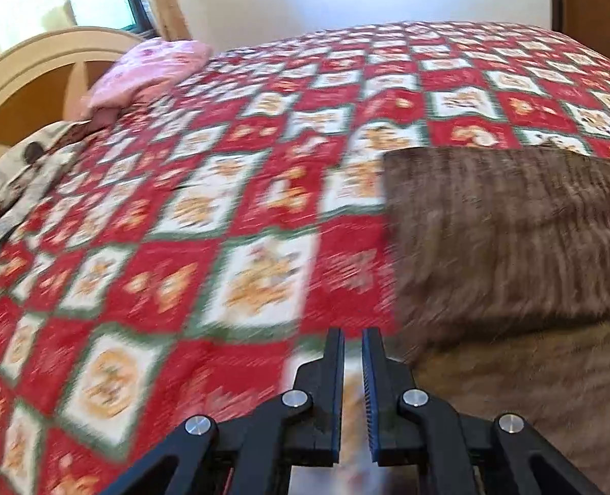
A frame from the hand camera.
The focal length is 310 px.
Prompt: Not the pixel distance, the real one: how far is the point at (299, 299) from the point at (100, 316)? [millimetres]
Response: roughly 183 mm

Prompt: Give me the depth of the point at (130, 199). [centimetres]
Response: roughly 37.2 cm

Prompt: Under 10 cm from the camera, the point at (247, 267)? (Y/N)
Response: N

